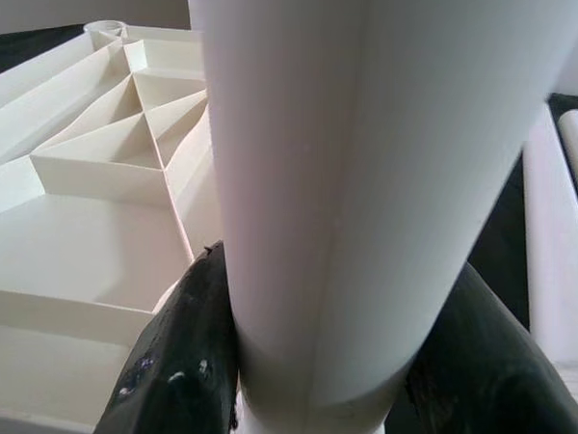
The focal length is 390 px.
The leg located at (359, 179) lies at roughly 53 millimetres from the camera.
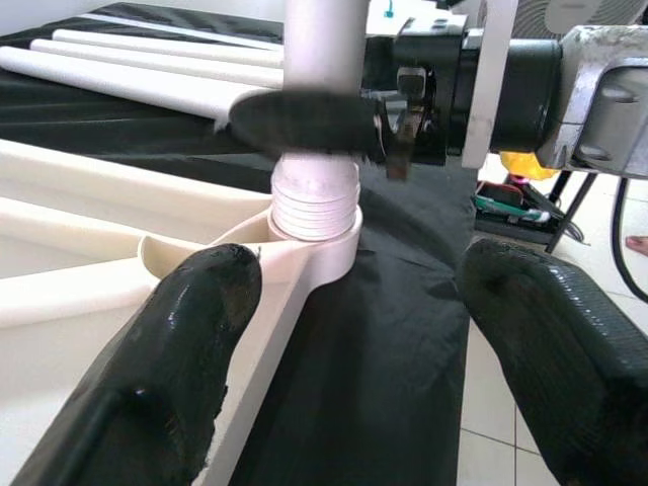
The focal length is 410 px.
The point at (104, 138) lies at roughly 413 millimetres from the camera.
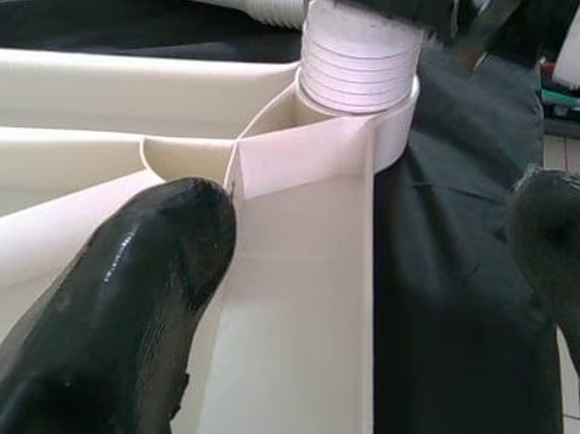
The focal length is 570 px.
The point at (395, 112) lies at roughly 255 millimetres from the camera.
